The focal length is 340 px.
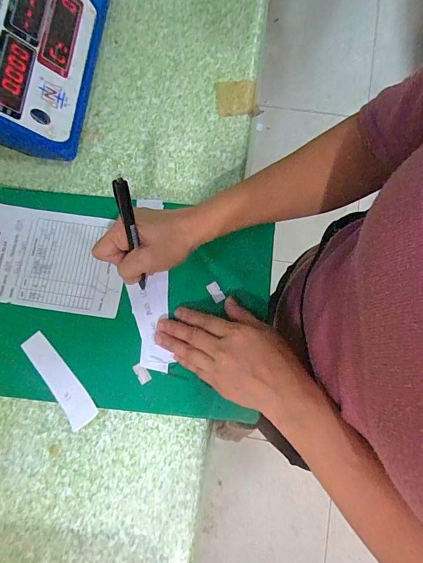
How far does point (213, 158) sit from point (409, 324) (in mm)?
296

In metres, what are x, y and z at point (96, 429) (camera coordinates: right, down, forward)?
(-0.117, 0.151, 0.349)

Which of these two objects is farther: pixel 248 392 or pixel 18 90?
pixel 18 90

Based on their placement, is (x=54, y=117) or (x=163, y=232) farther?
(x=54, y=117)

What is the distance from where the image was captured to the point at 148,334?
36.1cm

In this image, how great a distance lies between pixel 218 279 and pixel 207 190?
0.10m

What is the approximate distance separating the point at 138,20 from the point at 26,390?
463mm

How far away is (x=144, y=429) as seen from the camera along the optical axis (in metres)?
0.35

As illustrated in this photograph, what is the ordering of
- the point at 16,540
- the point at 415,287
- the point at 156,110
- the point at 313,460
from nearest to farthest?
1. the point at 415,287
2. the point at 313,460
3. the point at 16,540
4. the point at 156,110

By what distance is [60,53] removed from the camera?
14.71 inches

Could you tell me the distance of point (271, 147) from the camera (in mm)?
1339

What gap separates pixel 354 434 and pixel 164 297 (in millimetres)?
216

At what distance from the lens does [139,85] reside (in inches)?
16.47

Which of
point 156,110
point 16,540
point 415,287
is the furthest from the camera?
point 156,110

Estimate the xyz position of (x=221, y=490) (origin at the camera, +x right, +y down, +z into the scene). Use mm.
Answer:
(31, 655, 1072)

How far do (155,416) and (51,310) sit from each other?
0.517ft

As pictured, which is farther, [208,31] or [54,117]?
[208,31]

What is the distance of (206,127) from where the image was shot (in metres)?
0.41

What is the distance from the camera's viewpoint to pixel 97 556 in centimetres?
32.8

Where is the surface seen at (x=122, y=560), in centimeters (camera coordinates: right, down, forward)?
(-8.5, 26.7, 32.6)

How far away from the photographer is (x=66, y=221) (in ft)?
1.26

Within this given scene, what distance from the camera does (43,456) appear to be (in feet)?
1.13

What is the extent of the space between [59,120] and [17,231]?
131mm
